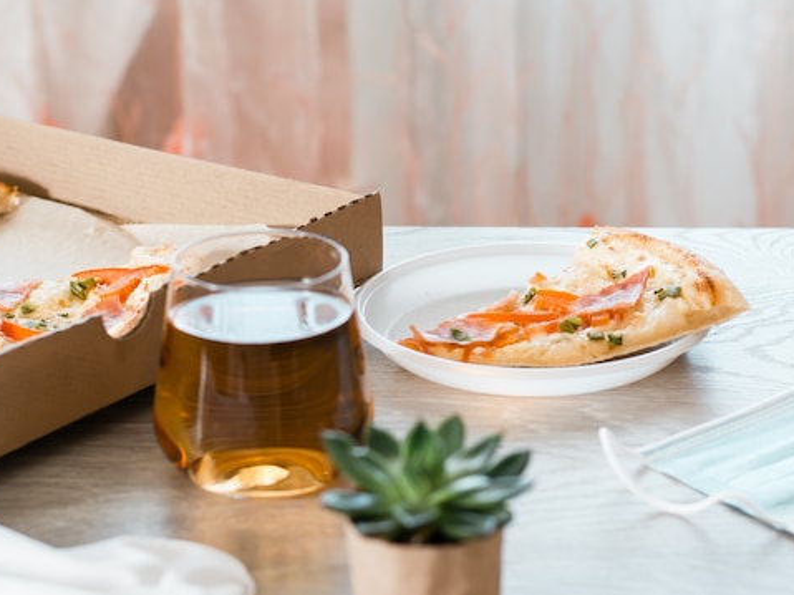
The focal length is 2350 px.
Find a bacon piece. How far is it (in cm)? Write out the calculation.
Location: (614, 295)
Edge pixels: (572, 312), (648, 277)
Size in pixels = √((648 − 572)² + (312 − 277)²) = 84 px
Actual size ≈ 3.8 cm
Distance = focal length × actual size ÷ size in pixels = 2350 × 3.8 ÷ 84 = 106.3 cm
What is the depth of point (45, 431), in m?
0.97
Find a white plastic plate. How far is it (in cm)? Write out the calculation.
Location: (469, 292)
Edge pixels: (360, 289), (672, 362)
Size in pixels = √((672 − 360)² + (362 − 289)²) = 320 px
Actual size ≈ 15.3 cm
Distance = focal length × actual size ÷ size in pixels = 2350 × 15.3 ÷ 320 = 112.4 cm
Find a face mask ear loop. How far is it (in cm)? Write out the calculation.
Location: (643, 494)
Edge pixels: (600, 445), (700, 511)
Size in pixels = √((700 − 600)² + (511 − 445)²) = 120 px
Actual size ≈ 4.8 cm
Distance = focal length × actual size ÷ size in pixels = 2350 × 4.8 ÷ 120 = 94.0 cm
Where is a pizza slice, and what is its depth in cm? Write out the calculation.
Location: (592, 307)
Edge pixels: (406, 347), (725, 277)
Size in pixels = √((725 − 406)² + (347 − 277)²) = 327 px
Actual size ≈ 14.5 cm
Distance = focal length × actual size ÷ size in pixels = 2350 × 14.5 ÷ 327 = 104.2 cm
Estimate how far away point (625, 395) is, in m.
1.02
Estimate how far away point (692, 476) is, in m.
0.94
